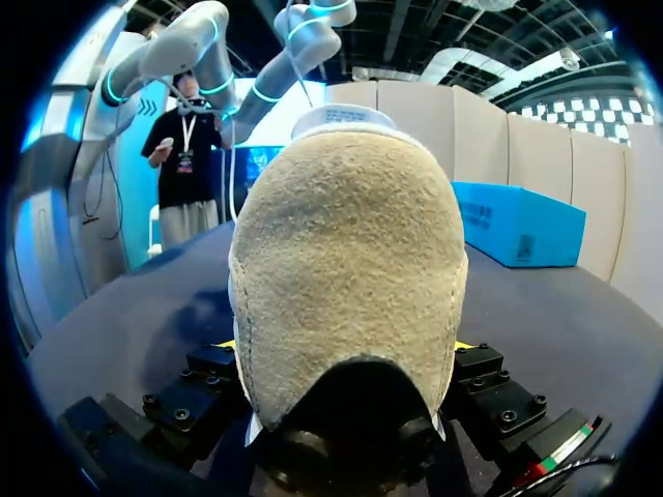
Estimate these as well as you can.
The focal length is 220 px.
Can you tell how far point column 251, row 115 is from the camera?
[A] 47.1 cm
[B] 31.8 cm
A
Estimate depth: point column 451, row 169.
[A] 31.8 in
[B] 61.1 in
B
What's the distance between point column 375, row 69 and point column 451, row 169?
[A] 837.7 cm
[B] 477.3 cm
B
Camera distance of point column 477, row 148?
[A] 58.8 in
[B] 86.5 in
A
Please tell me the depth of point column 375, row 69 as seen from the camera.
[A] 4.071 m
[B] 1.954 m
A
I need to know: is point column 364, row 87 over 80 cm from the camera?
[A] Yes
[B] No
A
